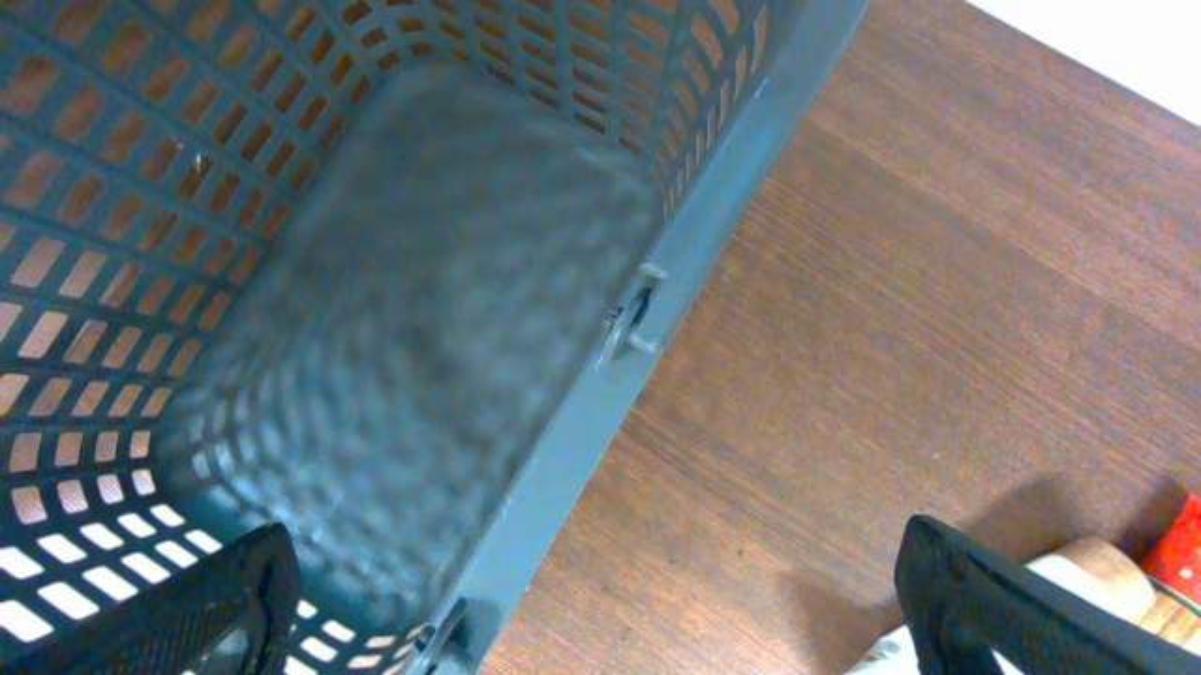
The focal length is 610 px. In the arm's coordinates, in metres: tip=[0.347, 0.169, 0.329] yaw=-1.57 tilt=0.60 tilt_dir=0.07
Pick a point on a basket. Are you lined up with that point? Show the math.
Basket: pixel (368, 209)
Where the gripper would land if it went straight down: (624, 457)
Offset right in the picture ≈ -0.179 m
Offset up in the picture ≈ 0.171 m
Picture right, in the arm's axes = (cos(yaw), sin(yaw)) = (cos(-1.57), sin(-1.57)) = (0.001, -1.000)
Picture up, in the arm's axes = (-sin(yaw), cos(yaw)) = (1.000, 0.001)
Move = offset right × picture right + offset up × picture up = -0.179 × (0.001, -1.000) + 0.171 × (1.000, 0.001) = (0.171, 0.179) m
New position = tip + move = (0.347, 0.169) + (0.171, 0.179) = (0.518, 0.348) m
Distance to move = √(0.171² + 0.179²) = 0.248 m
Lined up (within 0.02 m)? 0.248 ≥ 0.02, so no
